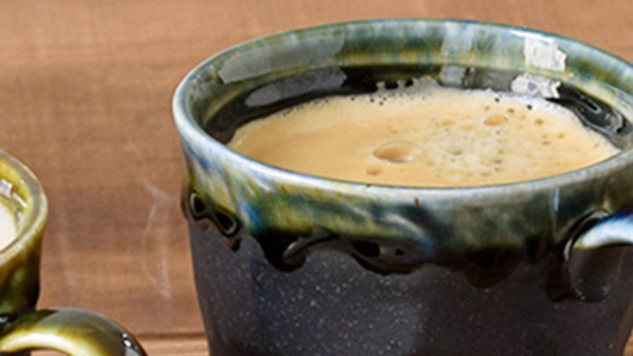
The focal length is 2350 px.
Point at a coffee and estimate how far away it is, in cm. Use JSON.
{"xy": [423, 136], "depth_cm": 47.6}
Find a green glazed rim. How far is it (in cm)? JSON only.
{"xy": [405, 203], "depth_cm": 41.9}
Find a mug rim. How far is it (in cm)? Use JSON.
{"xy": [391, 189], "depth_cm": 41.9}
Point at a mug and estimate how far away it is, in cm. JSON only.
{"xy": [434, 285], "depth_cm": 42.9}
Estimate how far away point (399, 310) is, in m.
0.432
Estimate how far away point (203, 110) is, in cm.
46.2
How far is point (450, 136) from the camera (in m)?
0.474
